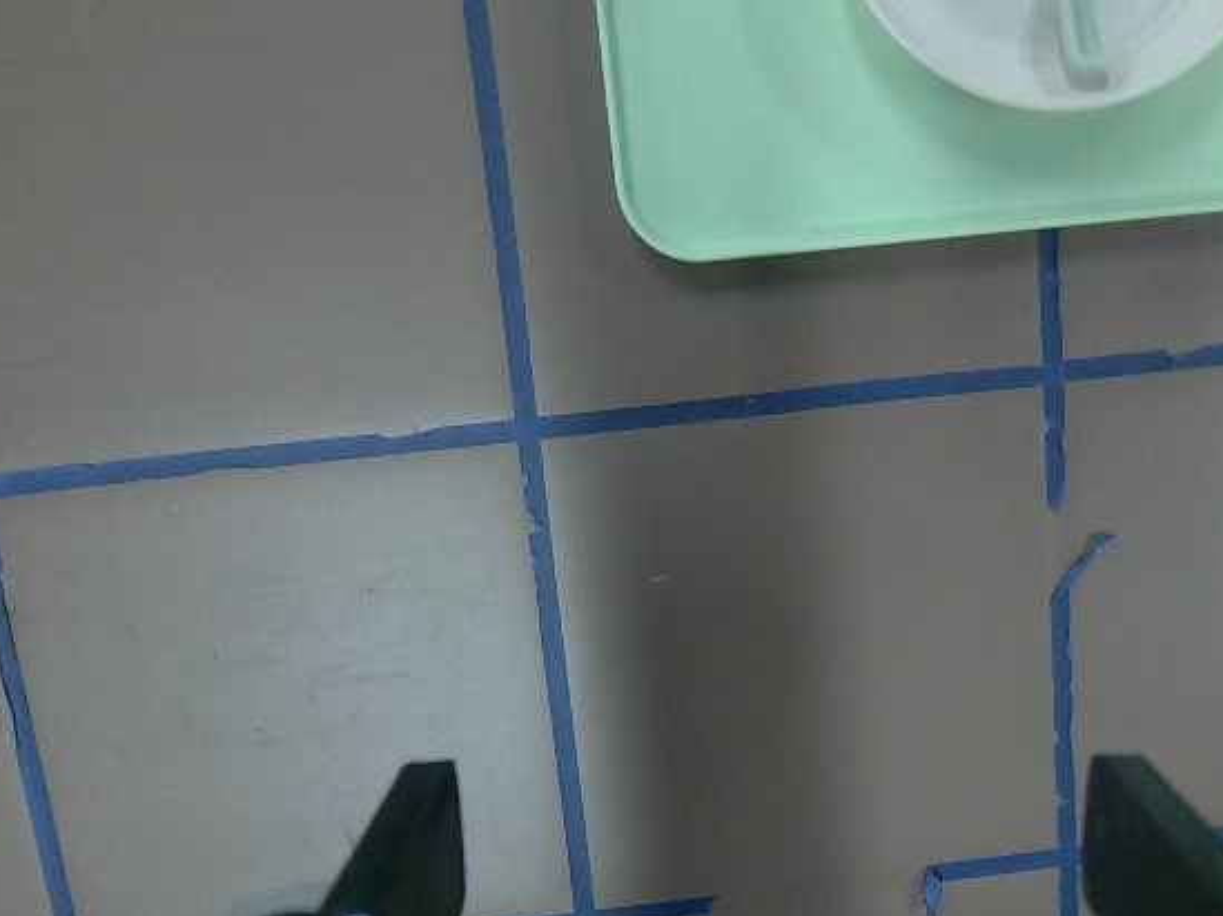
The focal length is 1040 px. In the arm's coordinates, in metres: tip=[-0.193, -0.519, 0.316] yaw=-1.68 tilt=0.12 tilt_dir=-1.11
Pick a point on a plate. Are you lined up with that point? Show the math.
Plate: pixel (992, 45)
Where the gripper would land: (670, 519)
Gap right in the picture ≈ 0.140 m
Gap up in the picture ≈ 0.198 m
Picture right, in the arm's axes = (cos(yaw), sin(yaw)) = (cos(-1.68), sin(-1.68)) = (-0.109, -0.994)
Picture up, in the arm's axes = (-sin(yaw), cos(yaw)) = (0.994, -0.109)
Move = gap right × picture right + gap up × picture up = 0.140 × (-0.109, -0.994) + 0.198 × (0.994, -0.109) = (0.182, -0.161) m
Goal = tip + move = (-0.193, -0.519) + (0.182, -0.161) = (-0.011, -0.680) m
Distance to move = √(0.182² + (-0.161)²) = 0.243 m
Lined up (within 0.02 m)? 0.243 ≥ 0.02, so no
